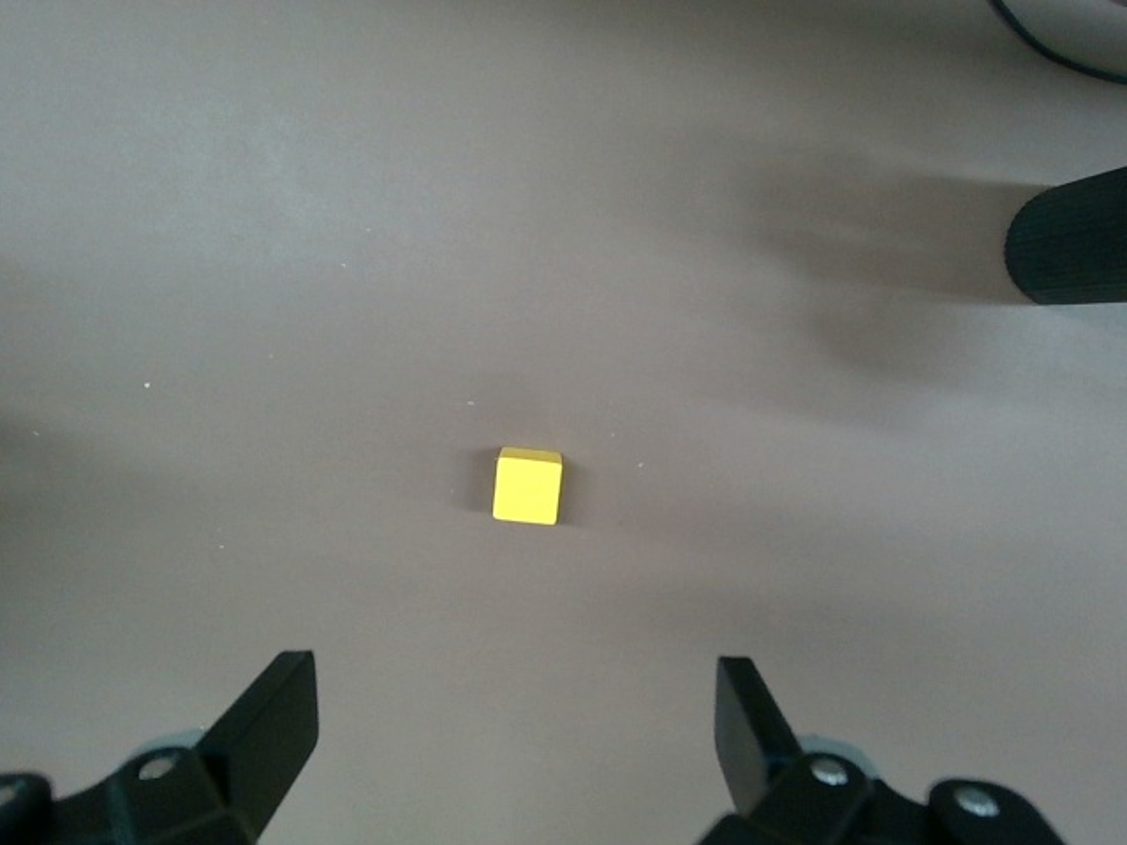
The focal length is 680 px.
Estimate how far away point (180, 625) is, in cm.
59.1
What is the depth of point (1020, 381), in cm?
57.7
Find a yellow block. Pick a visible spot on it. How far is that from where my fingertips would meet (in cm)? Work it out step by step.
Where the fingertips would meet: pixel (523, 673), depth: about 16.4 cm
Yellow block: pixel (525, 497), depth: about 52.9 cm
Forward = object depth - fingertip depth = 52.9 - 16.4 = 36.5 cm
Right of the fingertips: about -2.2 cm
Down from the fingertips: about -0.4 cm
Distance = sqrt(forward^2 + right^2 + down^2) = sqrt(36.5^2 + (-2.2)^2 + (-0.4)^2) = 36.6 cm
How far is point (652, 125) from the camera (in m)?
0.541
